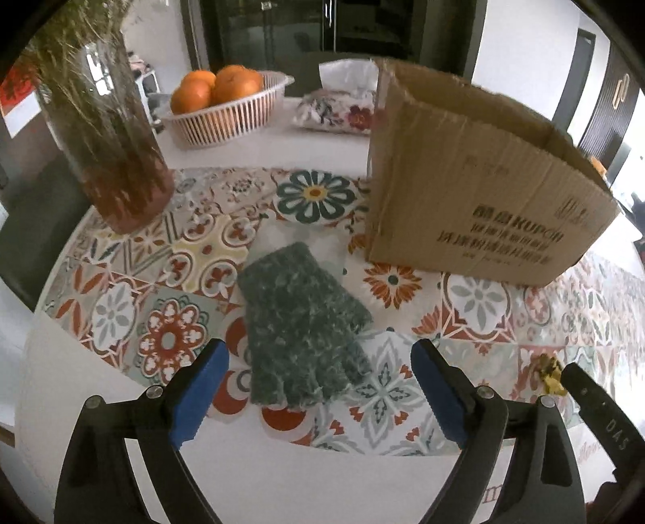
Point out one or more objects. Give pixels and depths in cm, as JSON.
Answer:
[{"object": "floral tissue pack", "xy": [343, 105], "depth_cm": 31.9}, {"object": "open cardboard box", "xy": [476, 186], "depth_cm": 12.6}, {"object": "patterned tablecloth", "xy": [121, 282], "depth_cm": 21.7}, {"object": "fuzzy dark green glove", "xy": [302, 323], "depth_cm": 16.6}]

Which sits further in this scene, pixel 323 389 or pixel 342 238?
pixel 342 238

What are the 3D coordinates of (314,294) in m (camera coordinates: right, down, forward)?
(-0.004, 0.015, 0.181)

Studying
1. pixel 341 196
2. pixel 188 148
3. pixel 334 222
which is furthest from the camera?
pixel 188 148

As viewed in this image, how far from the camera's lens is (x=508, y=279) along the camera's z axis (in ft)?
0.676

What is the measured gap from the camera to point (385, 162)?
0.455 ft

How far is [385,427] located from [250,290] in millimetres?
146

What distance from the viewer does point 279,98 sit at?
0.373 meters

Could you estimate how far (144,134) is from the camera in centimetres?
20.5

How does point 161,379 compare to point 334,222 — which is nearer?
point 161,379

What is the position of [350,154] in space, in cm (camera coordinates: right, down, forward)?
(4.5, -16.9, 32.2)

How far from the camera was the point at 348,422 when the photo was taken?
0.157m

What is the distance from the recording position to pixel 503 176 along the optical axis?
0.113 meters

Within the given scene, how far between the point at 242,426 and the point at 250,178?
27.8 cm

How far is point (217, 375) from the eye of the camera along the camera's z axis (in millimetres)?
96

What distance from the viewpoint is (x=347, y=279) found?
218 millimetres

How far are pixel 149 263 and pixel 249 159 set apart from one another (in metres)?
0.197

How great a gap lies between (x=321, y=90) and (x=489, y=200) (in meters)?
0.356
